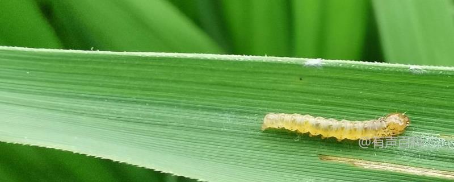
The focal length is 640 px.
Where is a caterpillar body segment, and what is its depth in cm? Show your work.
Pixel: (339, 126)
Edges: (263, 124), (406, 127)
Size in the image = √((406 - 263)² + (127 - 124)²) = 143 px
Actual size ≈ 1.6 cm
Depth = focal length · actual size / size in the image = 640 · 1.6 / 143 = 7.2 cm
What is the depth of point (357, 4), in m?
0.08
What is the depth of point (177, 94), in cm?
7.0
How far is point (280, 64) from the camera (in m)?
0.07
